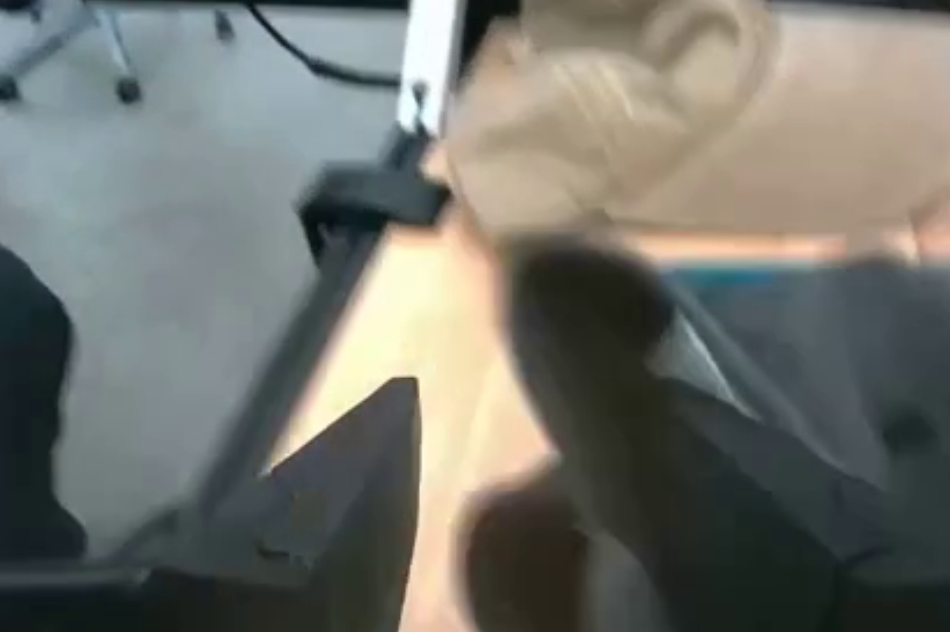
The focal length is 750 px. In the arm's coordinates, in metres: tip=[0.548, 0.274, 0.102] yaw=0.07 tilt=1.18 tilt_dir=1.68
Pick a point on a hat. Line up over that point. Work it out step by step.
Hat: at (626, 93)
Going straight down, the gripper lands at: (541, 408)
Offset right in the picture ≈ 0.042 m
Offset up in the picture ≈ 0.190 m
Picture right, in the arm's axes = (cos(yaw), sin(yaw)) = (cos(0.07), sin(0.07)) = (0.998, 0.070)
Picture up, in the arm's axes = (-sin(yaw), cos(yaw)) = (-0.070, 0.998)
Move = offset right · picture right + offset up · picture up = 0.042 · (0.998, 0.070) + 0.190 · (-0.070, 0.998) = (0.029, 0.193) m
Target = tip + move = (0.548, 0.274) + (0.029, 0.193) = (0.577, 0.467) m
Distance to move = √(0.029² + 0.193²) = 0.195 m
Already lined up (within 0.02 m)? 0.195 ≥ 0.02, so no
